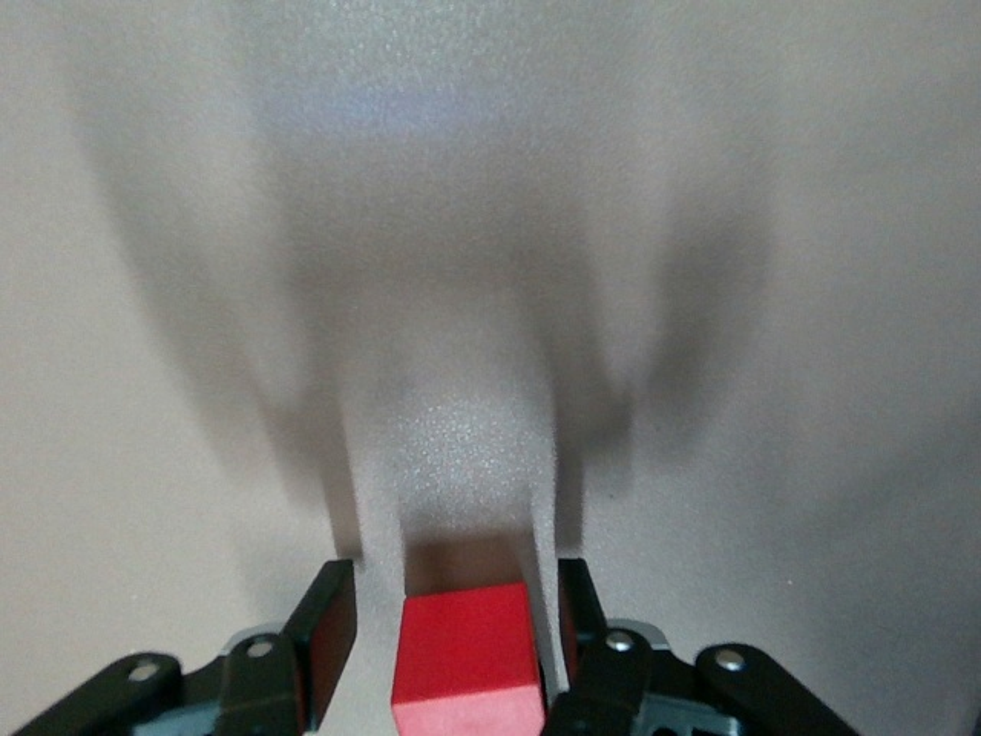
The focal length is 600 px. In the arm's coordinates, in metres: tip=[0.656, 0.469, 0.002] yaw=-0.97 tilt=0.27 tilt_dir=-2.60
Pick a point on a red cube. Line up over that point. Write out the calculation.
Red cube: at (468, 681)
Where the gripper would land: (454, 586)
Offset right in the picture ≈ 0.005 m
Offset up in the picture ≈ 0.000 m
Picture right, in the arm's axes = (cos(yaw), sin(yaw)) = (cos(-0.97), sin(-0.97)) = (0.565, -0.825)
Picture up, in the arm's axes = (-sin(yaw), cos(yaw)) = (0.825, 0.565)
Move = offset right · picture right + offset up · picture up = 0.005 · (0.565, -0.825) + 0.000 · (0.825, 0.565) = (0.003, -0.004) m
Target = tip + move = (0.656, 0.469) + (0.003, -0.004) = (0.659, 0.465) m
Distance to move = √(0.003² + (-0.004)²) = 0.005 m
Lined up before the move (within 0.02 m)? 0.005 < 0.02, so yes
